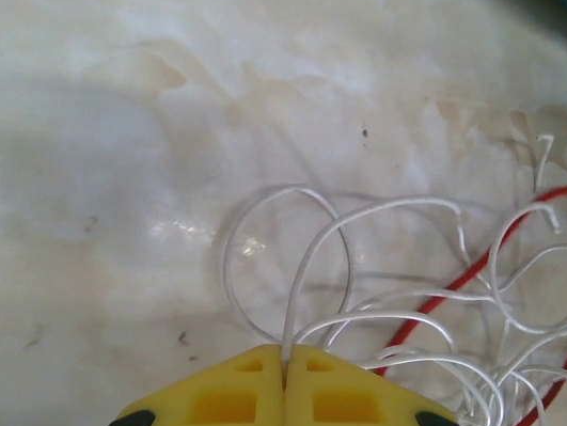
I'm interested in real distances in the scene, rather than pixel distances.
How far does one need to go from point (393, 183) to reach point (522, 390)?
0.10 meters

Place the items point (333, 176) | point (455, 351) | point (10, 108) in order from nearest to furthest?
point (10, 108) → point (333, 176) → point (455, 351)

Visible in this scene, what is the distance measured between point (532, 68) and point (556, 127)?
0.087ft

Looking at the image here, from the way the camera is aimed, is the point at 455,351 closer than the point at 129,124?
No

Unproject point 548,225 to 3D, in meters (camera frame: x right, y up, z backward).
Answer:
(0.107, -0.005, -0.168)

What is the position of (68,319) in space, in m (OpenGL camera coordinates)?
(-0.050, -0.025, -0.097)

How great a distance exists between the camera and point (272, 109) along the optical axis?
0.385ft

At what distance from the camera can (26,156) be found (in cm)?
9.2

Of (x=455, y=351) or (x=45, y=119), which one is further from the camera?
(x=455, y=351)

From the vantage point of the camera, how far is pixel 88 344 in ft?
0.32

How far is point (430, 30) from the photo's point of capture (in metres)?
0.14

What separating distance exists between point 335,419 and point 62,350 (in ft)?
0.21

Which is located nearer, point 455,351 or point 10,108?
point 10,108

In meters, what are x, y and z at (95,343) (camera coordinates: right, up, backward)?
(-0.045, -0.031, -0.099)

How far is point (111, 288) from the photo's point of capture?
0.10 metres

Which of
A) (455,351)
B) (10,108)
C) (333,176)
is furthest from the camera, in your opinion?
(455,351)

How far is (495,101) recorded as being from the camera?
6.06 inches

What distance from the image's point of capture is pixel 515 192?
0.16m

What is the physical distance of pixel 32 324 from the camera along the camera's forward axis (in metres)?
0.09

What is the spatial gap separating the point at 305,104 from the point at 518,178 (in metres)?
0.09

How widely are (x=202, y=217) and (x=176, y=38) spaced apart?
0.150 feet

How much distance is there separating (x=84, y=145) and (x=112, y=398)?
6.1cm

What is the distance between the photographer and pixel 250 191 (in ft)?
0.38
